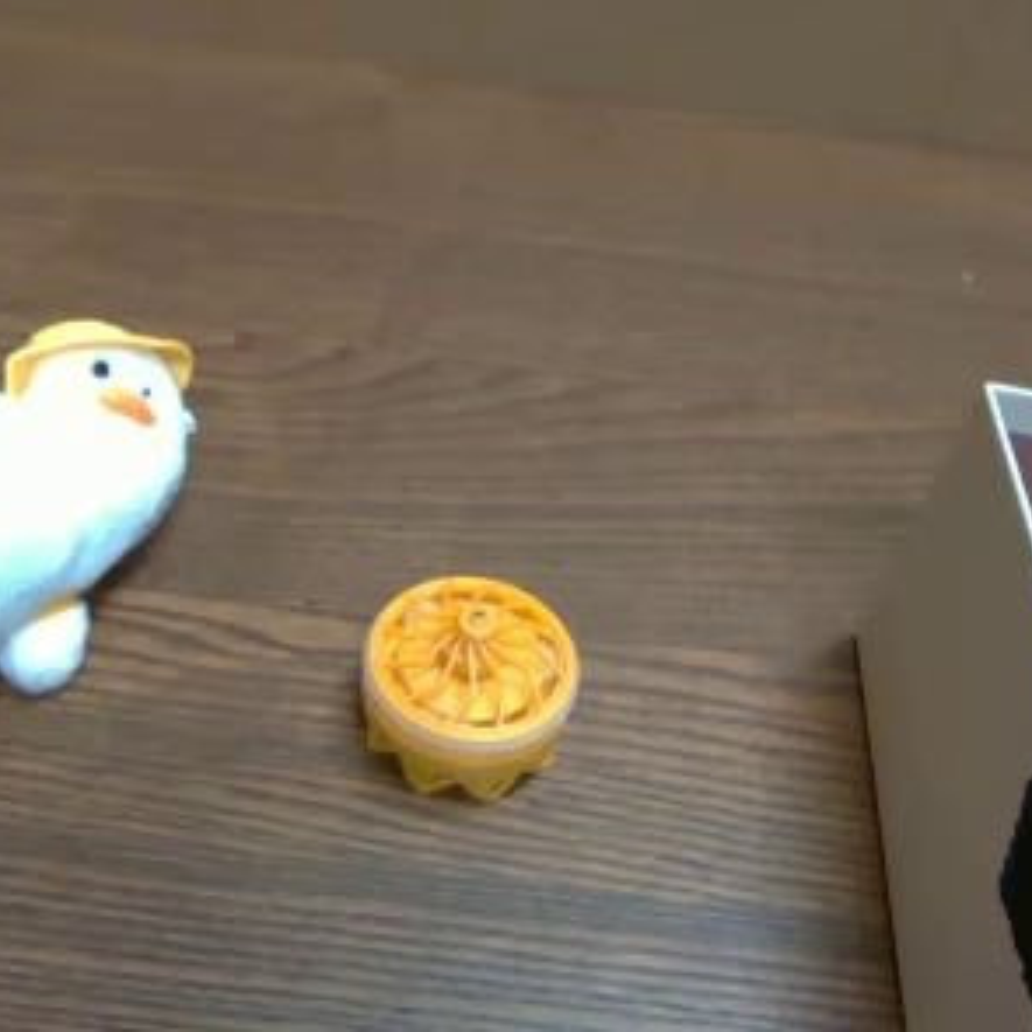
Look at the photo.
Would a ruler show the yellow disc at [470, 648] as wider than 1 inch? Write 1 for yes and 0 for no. 1
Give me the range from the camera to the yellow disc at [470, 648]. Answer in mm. 275 millimetres.
